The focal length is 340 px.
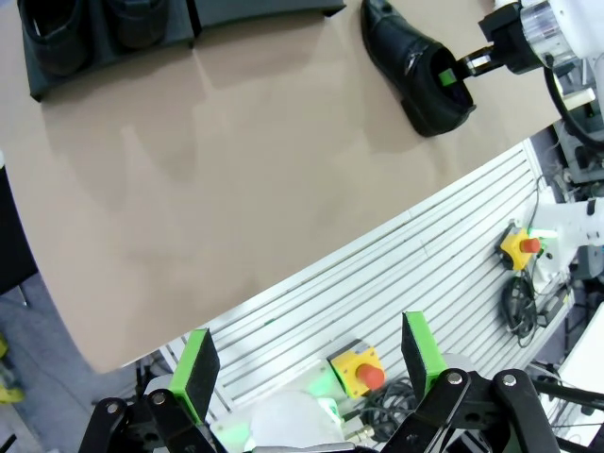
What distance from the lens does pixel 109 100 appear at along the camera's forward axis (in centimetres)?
37.1

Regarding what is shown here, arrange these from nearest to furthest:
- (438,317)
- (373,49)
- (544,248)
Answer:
(373,49) < (438,317) < (544,248)

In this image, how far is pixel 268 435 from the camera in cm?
47.3

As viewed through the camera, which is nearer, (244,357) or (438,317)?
(244,357)

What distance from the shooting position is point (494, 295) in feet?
2.444

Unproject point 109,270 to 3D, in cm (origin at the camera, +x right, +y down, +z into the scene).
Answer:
(-23.5, 4.7, 36.6)

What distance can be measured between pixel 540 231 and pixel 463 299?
0.296m

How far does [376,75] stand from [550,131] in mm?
2406

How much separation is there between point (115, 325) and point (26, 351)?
1.141 m

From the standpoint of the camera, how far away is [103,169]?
36.7 centimetres

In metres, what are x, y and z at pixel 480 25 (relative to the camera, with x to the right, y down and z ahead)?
(0.237, -0.278, 0.359)

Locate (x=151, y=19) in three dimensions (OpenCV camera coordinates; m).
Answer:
(-0.151, -0.210, 0.269)

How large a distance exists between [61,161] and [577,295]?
302.6 cm

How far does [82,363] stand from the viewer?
1.065m

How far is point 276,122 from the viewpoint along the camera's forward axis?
444 millimetres

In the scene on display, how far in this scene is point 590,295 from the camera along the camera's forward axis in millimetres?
2018

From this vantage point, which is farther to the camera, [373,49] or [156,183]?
[373,49]

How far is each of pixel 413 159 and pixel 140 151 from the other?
398 millimetres

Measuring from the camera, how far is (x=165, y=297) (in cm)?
38.7

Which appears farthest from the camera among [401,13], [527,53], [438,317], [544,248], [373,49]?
[544,248]

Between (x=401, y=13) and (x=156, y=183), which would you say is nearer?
(x=156, y=183)

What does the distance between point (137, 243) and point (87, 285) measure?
0.085 meters

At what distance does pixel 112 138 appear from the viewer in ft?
1.221
